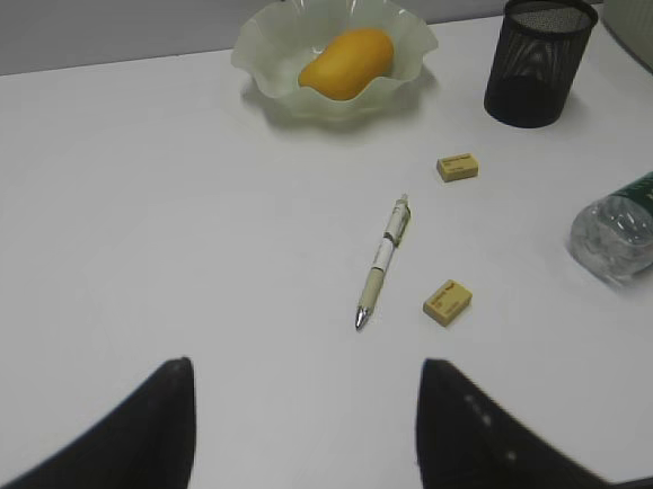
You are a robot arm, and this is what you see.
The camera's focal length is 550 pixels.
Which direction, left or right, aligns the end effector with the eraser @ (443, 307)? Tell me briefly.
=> Right, no doubt.
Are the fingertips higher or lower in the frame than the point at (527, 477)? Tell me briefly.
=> In the frame, the fingertips appear higher than the point at (527, 477).
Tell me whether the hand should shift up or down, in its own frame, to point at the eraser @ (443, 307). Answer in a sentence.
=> Move down.
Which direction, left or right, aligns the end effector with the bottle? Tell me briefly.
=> Right, no doubt.
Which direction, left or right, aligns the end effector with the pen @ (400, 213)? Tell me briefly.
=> Right, no doubt.
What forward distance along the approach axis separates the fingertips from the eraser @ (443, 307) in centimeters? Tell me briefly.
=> 25.2 cm from the fingertips.
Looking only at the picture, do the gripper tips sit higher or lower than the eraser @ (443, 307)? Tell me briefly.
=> In the picture, the gripper tips appear lower than the eraser @ (443, 307).
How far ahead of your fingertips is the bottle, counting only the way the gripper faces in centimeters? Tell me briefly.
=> Approximately 26.6 cm.
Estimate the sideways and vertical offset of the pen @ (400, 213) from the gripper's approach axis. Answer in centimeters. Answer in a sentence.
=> Move 8.4 cm to the right and 5.9 cm down.
